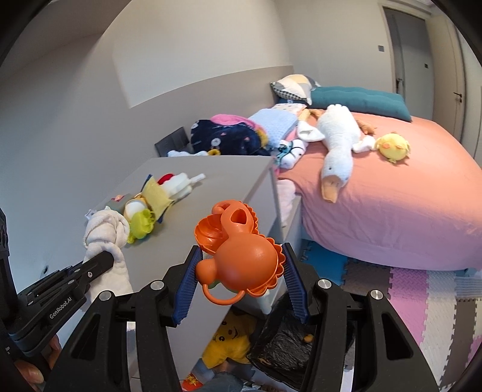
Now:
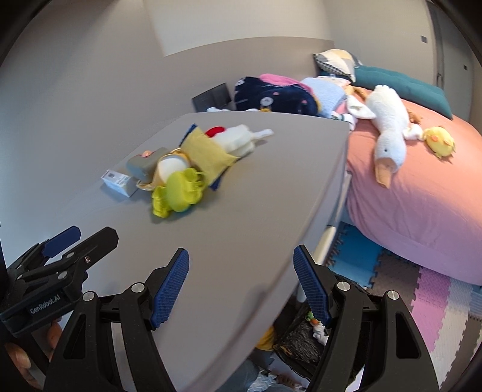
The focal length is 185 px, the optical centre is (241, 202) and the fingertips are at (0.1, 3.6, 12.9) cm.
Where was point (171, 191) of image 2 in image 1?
[134, 226]
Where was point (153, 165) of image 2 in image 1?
[123, 208]
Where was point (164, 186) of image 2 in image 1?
[130, 222]
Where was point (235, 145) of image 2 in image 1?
[176, 190]
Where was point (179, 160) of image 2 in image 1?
[140, 203]
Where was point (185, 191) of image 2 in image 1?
[143, 225]
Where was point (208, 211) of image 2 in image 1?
[158, 237]
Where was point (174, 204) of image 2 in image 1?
[136, 234]
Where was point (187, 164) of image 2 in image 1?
[145, 205]
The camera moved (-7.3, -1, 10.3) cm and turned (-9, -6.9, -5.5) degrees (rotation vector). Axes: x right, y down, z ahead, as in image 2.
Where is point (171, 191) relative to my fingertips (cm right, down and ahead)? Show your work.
In image 1: (134, 226)
Lens distortion: too large to triangulate
Depth by eye ≈ 21.3 cm
Right of the camera ≈ -8.5 cm
Down from the camera ≈ -1.3 cm
Offset = (right, down, depth) - fingertips = (-8.5, -1.3, 21.3) - (0.1, 3.6, 12.9) = (-8.6, -4.9, 8.4) cm
Between the fingers? no
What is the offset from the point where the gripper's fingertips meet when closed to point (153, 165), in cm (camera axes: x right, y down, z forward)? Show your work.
In image 1: (123, 208)
Lens distortion: too large to triangulate
Depth by eye ≈ 25.2 cm
Right of the camera ≈ -13.1 cm
Down from the camera ≈ -5.5 cm
Offset = (right, down, depth) - fingertips = (-13.1, -5.5, 25.2) - (0.1, 3.6, 12.9) = (-13.2, -9.1, 12.3) cm
Between the fingers? no
